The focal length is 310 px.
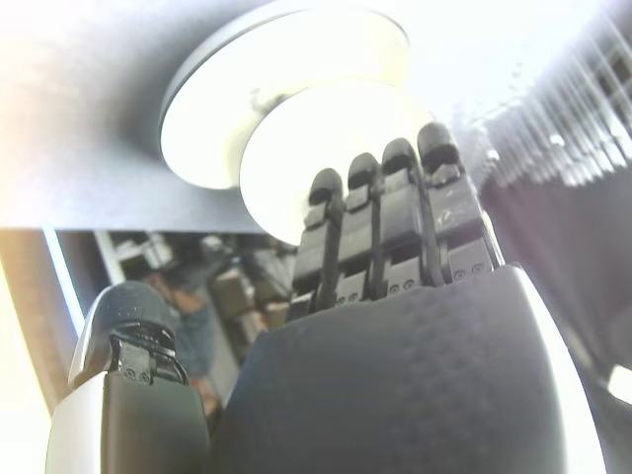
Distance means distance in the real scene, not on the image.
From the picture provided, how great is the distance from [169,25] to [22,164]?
0.142 m

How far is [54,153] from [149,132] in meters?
0.061

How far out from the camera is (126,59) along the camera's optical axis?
0.544 feet

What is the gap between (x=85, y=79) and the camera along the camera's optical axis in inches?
6.49

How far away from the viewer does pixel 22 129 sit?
0.174m

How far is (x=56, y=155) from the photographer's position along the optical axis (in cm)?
20.4

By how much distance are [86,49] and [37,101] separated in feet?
0.148

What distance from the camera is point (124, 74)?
17.4 cm

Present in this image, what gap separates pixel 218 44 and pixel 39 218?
233mm

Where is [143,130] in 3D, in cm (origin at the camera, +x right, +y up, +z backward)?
(-14.0, 7.9, -22.1)

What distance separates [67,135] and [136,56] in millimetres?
77

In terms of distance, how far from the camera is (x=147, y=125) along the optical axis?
21.8 centimetres

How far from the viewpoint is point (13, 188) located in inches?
8.27

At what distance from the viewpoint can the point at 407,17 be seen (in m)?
0.222

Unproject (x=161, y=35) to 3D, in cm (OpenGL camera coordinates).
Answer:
(-9.4, 11.1, -16.2)

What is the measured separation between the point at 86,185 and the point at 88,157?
0.128 ft

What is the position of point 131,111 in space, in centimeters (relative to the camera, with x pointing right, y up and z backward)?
(-13.5, 8.5, -19.9)

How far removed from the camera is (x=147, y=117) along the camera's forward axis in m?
0.210
